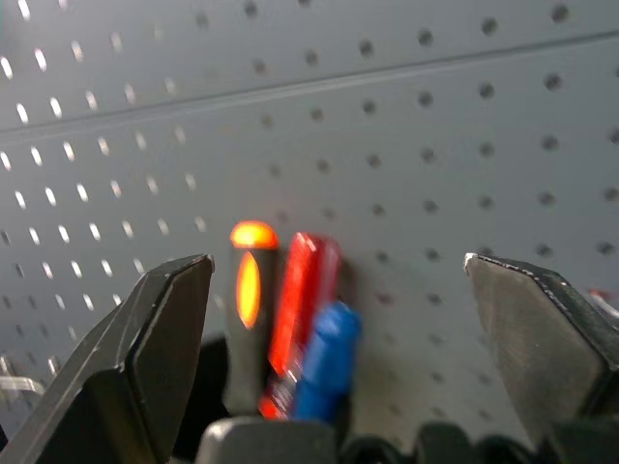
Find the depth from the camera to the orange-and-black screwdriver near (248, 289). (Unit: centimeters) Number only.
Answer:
19.0
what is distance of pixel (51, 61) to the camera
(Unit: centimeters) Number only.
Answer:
19.9
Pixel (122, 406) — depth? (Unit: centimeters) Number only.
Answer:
6.3
